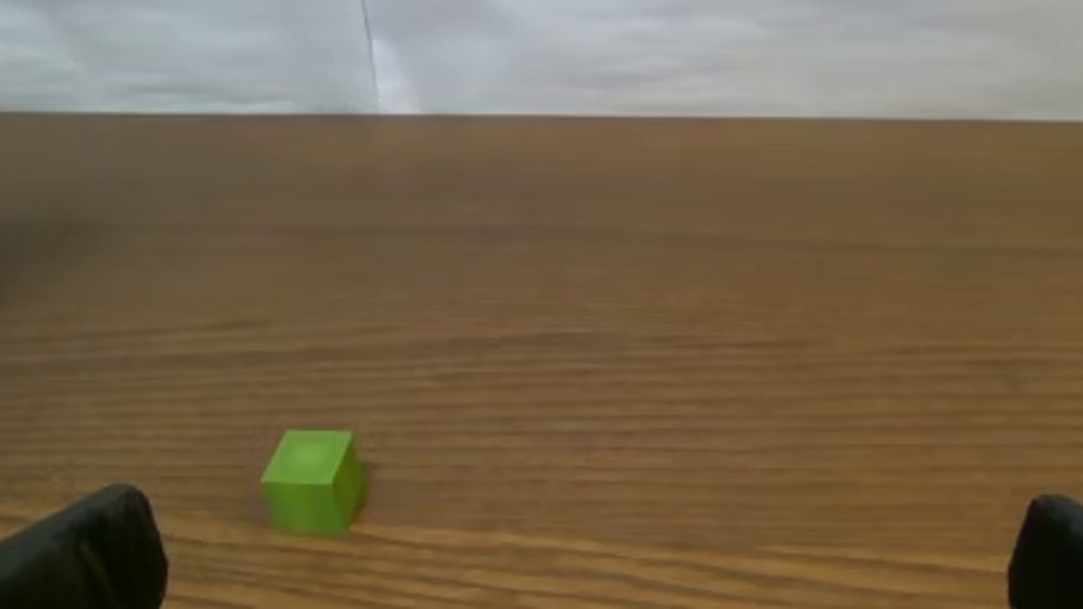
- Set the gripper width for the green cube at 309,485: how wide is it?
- 0.036 meters
